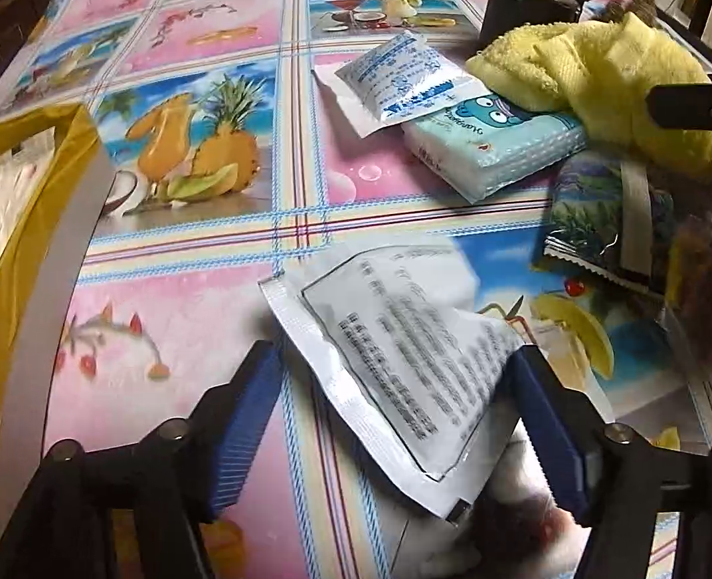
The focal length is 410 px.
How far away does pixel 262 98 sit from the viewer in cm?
20.1

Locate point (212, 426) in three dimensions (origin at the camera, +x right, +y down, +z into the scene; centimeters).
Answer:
(-3.1, 3.0, 8.2)

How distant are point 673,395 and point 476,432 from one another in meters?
0.085

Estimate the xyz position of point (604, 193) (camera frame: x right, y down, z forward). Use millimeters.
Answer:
(106, -40, 149)

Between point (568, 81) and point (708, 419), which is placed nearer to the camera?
point (708, 419)

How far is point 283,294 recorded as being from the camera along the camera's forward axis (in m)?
0.122

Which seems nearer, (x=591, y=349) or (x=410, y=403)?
(x=410, y=403)

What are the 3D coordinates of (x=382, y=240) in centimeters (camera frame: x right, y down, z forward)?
(1.0, -1.8, 15.3)

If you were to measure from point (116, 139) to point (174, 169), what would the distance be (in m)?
0.057

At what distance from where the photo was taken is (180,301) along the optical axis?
14.1 centimetres

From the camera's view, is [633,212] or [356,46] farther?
[356,46]

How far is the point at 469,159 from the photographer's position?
0.141 metres

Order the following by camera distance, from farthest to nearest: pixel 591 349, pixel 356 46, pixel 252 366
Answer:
pixel 356 46 → pixel 591 349 → pixel 252 366

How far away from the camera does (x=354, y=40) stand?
23.4cm

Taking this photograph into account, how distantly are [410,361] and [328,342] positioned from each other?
0.078 feet

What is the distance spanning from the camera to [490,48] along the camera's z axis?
172 millimetres

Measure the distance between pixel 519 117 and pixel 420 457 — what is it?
0.144 m

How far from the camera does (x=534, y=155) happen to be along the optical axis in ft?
0.475

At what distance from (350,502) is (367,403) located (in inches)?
1.21

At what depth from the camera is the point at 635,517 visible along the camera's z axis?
4.9 centimetres

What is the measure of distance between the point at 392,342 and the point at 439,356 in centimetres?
1.3

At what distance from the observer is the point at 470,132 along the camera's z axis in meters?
0.151

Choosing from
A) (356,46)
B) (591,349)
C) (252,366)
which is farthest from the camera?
(356,46)
